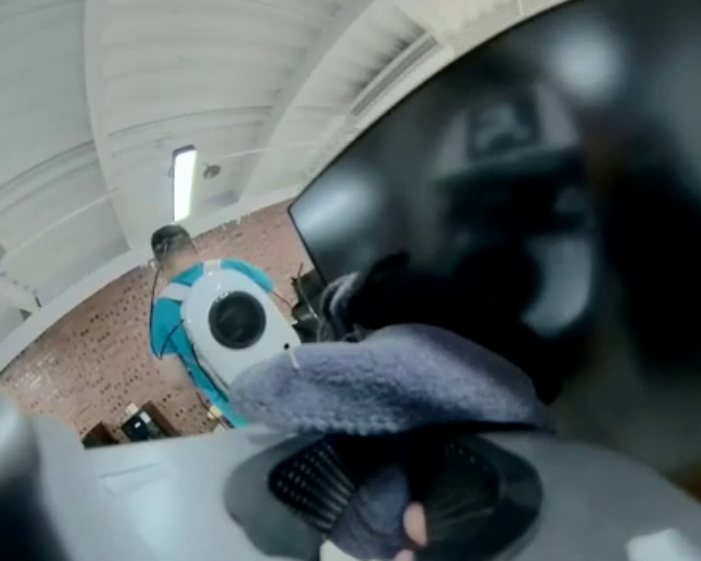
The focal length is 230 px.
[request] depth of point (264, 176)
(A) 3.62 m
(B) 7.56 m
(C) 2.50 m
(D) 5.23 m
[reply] A
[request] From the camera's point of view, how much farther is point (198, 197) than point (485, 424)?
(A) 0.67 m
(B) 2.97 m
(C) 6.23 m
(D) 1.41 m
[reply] B
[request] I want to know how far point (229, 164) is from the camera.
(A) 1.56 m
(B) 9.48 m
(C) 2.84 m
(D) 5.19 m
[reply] C
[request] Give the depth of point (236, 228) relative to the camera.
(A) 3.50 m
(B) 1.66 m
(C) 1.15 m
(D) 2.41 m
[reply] A
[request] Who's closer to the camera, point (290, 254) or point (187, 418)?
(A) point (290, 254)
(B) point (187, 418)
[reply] B
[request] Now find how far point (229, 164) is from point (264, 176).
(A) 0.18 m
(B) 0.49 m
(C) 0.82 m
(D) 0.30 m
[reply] C
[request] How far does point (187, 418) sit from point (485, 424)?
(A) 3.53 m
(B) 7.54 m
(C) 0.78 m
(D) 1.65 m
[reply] A
